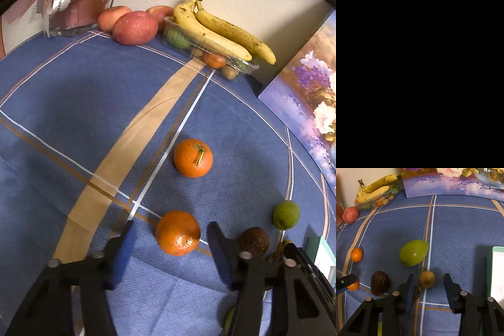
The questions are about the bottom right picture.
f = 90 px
What does the small brown fruit at (427, 279) measure across? Answer: 2.3 cm, roughly.
Checking: how far is the small brown fruit at (427, 279) from my camera right now? Answer: Depth: 12.4 cm.
